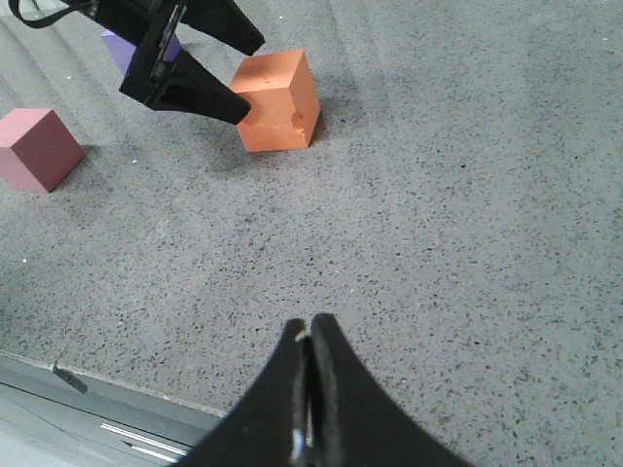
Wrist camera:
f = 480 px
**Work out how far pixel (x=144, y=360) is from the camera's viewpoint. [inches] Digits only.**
12.2

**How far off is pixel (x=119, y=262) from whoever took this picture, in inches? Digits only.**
15.1

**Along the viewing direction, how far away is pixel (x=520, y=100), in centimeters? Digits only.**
39.0

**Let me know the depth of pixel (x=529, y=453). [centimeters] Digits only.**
21.9

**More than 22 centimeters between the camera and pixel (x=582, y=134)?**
yes

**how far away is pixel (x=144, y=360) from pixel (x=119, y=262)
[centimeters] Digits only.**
10.3

